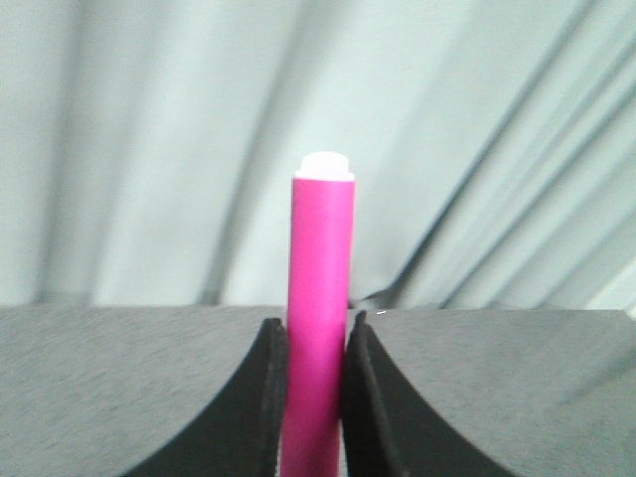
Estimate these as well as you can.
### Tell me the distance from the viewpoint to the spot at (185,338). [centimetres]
It's about 41.5 cm away.

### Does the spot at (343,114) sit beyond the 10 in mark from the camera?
yes

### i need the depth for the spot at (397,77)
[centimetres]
34.7 cm, roughly.

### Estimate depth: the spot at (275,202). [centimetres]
The depth is 40.6 cm.

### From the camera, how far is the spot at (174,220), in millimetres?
Somewhere near 366 mm.

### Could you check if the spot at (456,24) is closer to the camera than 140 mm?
no

